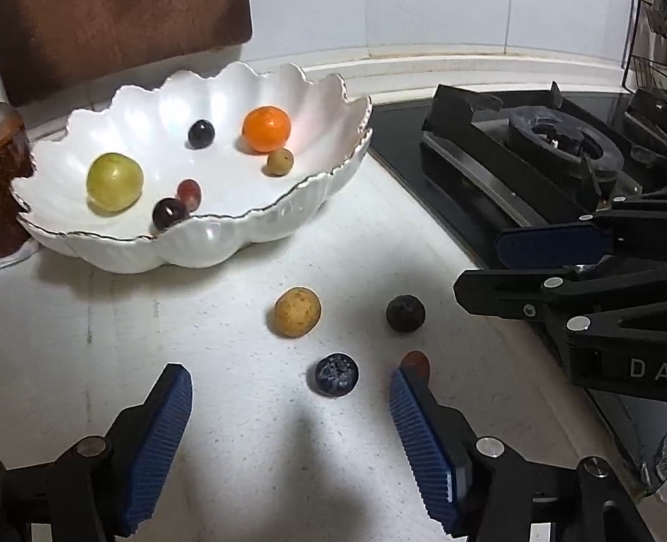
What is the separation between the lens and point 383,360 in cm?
20.6

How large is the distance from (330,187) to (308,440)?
0.464 feet

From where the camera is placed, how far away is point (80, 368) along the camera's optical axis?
0.639 ft

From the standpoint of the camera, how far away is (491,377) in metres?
0.197

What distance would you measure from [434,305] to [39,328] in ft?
0.868

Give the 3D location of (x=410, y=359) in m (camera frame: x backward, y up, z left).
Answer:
(-0.194, -0.045, -0.040)

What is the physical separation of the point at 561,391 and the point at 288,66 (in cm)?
35.8

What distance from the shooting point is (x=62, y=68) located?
0.914 feet

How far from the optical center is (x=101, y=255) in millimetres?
185

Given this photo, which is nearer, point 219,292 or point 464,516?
point 464,516

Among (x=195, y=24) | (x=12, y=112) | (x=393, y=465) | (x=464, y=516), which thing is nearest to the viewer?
(x=464, y=516)

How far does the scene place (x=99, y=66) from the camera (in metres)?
0.297

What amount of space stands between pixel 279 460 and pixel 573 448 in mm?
155

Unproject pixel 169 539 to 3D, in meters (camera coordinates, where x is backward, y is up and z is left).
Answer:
(-0.135, -0.123, 0.070)

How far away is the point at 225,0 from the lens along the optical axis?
1.005 feet

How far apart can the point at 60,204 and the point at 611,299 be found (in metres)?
0.341

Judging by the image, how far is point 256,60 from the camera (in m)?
0.396

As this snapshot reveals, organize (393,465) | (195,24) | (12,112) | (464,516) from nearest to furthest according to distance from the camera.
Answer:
1. (464,516)
2. (393,465)
3. (12,112)
4. (195,24)

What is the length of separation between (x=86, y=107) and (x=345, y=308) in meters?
0.364

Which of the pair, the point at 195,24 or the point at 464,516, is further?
the point at 195,24

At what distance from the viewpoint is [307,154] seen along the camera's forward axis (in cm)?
32.7

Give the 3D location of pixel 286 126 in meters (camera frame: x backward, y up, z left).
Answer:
(-0.329, 0.129, 0.040)

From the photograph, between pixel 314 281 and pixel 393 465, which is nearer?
pixel 393 465
